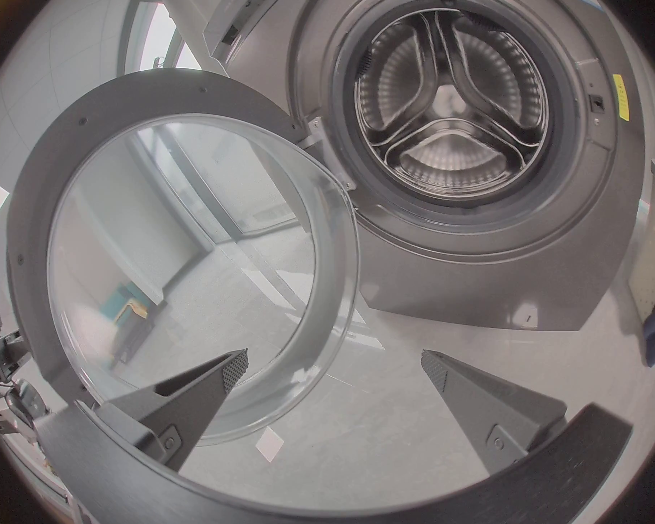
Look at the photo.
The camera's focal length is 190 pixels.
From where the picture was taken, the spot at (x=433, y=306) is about 414 mm away.
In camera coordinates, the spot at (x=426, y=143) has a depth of 413 mm.
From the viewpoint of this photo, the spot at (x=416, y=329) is 476 mm away.
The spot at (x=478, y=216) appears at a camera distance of 224 mm.
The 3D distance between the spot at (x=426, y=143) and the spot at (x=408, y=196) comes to 264 mm.
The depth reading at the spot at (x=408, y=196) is 300 mm.
